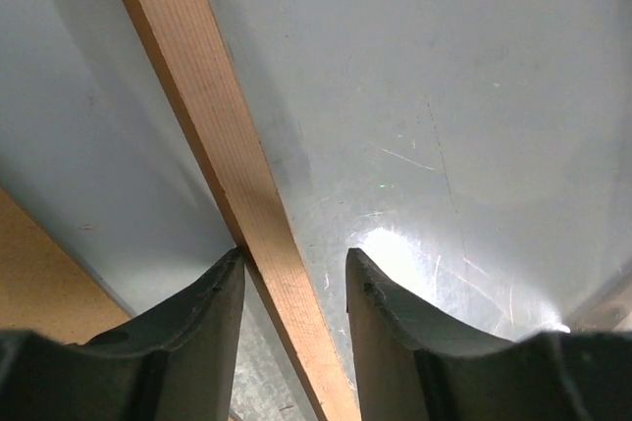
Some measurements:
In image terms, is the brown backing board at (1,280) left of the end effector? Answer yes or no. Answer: Yes
